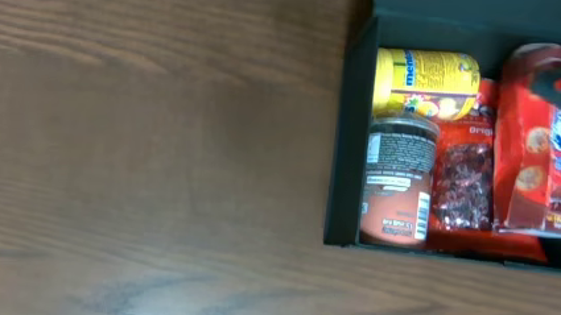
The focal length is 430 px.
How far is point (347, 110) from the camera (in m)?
0.379
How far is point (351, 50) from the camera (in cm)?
38.6
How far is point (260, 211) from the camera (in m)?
0.394
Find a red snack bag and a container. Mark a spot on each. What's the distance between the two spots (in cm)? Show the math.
Red snack bag: at (549, 148), depth: about 31.5 cm
Container: at (427, 79), depth: about 34.1 cm
Difference across the image: about 9.9 cm
Depth difference = 34.1 - 31.5 = 2.6 cm
Straight-line distance = sqrt(difference across the image^2 + depth difference^2) = sqrt(9.9^2 + 2.6^2) = 10.2 cm
